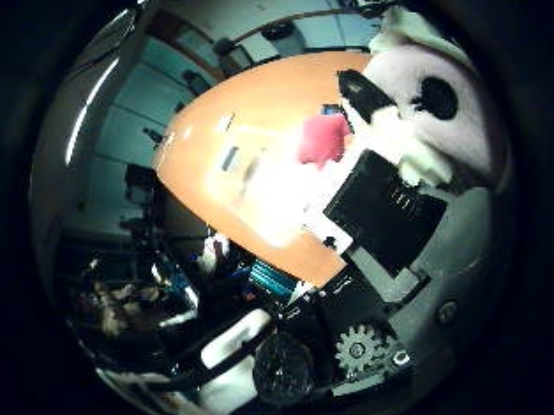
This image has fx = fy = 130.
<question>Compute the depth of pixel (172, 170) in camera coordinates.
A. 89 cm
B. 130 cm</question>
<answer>B</answer>
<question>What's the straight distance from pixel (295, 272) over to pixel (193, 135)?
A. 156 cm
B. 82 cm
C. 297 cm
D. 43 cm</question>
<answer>A</answer>
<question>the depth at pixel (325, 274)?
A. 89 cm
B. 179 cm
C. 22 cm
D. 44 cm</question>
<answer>D</answer>
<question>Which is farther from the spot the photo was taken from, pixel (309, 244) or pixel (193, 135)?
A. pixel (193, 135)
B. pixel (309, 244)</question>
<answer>A</answer>
